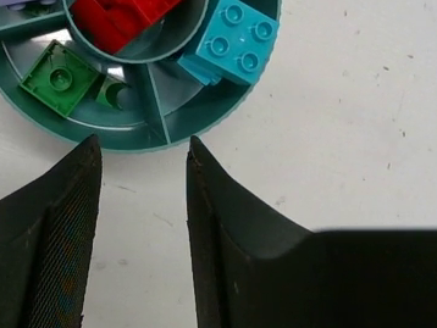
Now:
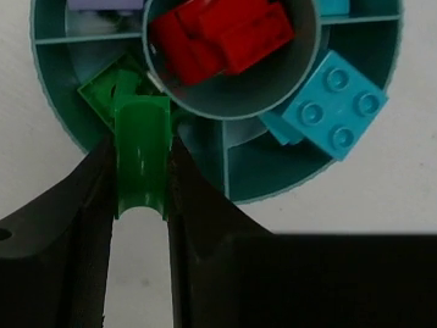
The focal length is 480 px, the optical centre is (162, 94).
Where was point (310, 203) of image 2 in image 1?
[254, 154]
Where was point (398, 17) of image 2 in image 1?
out of view
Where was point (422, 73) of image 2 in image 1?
[321, 21]
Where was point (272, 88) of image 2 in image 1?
[182, 32]
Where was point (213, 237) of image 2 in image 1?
on the gripper
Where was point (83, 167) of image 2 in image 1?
on the gripper
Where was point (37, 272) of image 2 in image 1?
on the gripper
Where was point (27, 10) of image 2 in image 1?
out of view
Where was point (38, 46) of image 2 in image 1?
out of view
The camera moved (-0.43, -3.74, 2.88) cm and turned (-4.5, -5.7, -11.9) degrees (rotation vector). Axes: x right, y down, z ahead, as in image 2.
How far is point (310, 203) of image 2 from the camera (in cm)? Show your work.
In image 1: (254, 154)
Lens distortion: small
Corrected for the turn = (254, 154) rotated by (4.5, 5.7, 11.9) degrees = (293, 140)
Parallax in y = 140 - 203 = -63 px
Pixels from centre = 140 - 94 = 46 px
Depth = (focal length · move down - pixels from centre · move ahead) / parallax = (480 · (-3.74) - 46 · 2.88) / (-63) = (-1795.2 - 132.48) / (-63) = -1927.68 / (-63) = 30.6 cm
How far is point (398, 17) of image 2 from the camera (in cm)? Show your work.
In image 1: out of view, so can't triangulate
Depth by eye ≈ 19.1 cm
